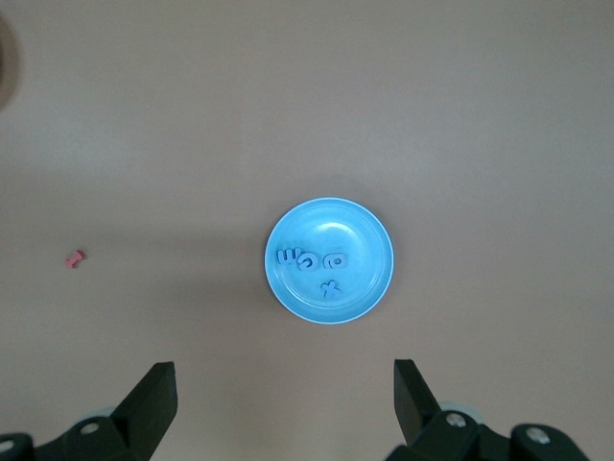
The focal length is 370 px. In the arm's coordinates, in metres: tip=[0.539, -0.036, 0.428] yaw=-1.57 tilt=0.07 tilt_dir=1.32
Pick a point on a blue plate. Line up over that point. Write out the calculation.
Blue plate: at (329, 256)
Where the gripper would land: (317, 242)
Offset right in the picture ≈ 0.019 m
Offset up in the picture ≈ -0.022 m
Picture right, in the arm's axes = (cos(yaw), sin(yaw)) = (cos(-1.57), sin(-1.57)) = (0.001, -1.000)
Picture up, in the arm's axes = (-sin(yaw), cos(yaw)) = (1.000, 0.001)
Move = offset right × picture right + offset up × picture up = 0.019 × (0.001, -1.000) + (-0.022) × (1.000, 0.001) = (-0.022, -0.019) m
New position = tip + move = (0.539, -0.036) + (-0.022, -0.019) = (0.517, -0.055) m
Distance to move = √((-0.022)² + (-0.019)²) = 0.029 m
Lined up to begin with (within 0.02 m)? 0.029 ≥ 0.02, so no
